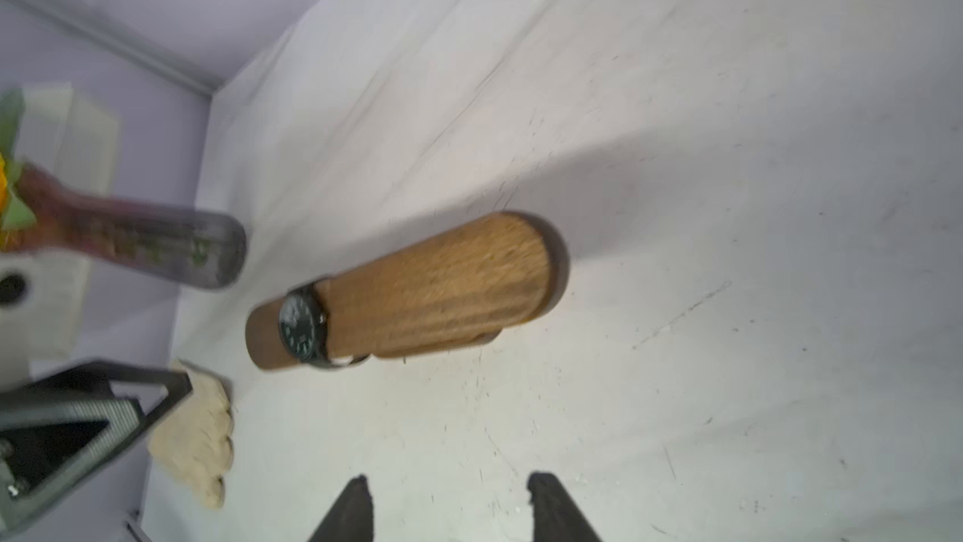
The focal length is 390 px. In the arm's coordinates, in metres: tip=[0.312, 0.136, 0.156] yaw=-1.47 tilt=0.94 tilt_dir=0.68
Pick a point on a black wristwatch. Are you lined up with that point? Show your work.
Black wristwatch: pixel (302, 317)
Where the gripper would land, going straight down: (613, 442)
Offset right in the picture ≈ -0.156 m
Offset up in the picture ≈ 0.066 m
Picture right, in the arm's axes = (cos(yaw), sin(yaw)) = (cos(-1.47), sin(-1.47)) = (0.101, -0.995)
Picture up, in the arm's axes = (-sin(yaw), cos(yaw)) = (0.995, 0.101)
Move = offset right × picture right + offset up × picture up = -0.156 × (0.101, -0.995) + 0.066 × (0.995, 0.101) = (0.050, 0.162) m
Goal = tip + move = (0.312, 0.136) + (0.050, 0.162) = (0.362, 0.298) m
Distance to move = √(0.050² + 0.162²) = 0.170 m
Lined up (within 0.02 m)? 0.170 ≥ 0.02, so no
